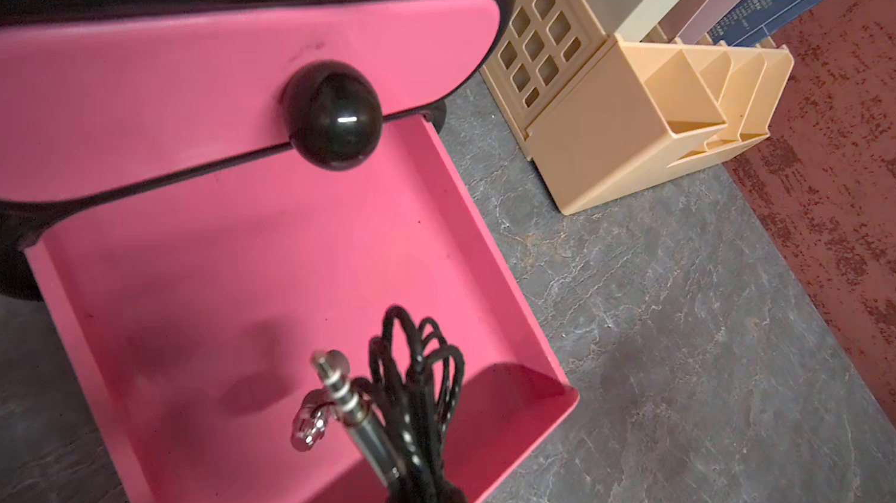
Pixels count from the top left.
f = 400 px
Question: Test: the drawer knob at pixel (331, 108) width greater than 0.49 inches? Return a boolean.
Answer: true

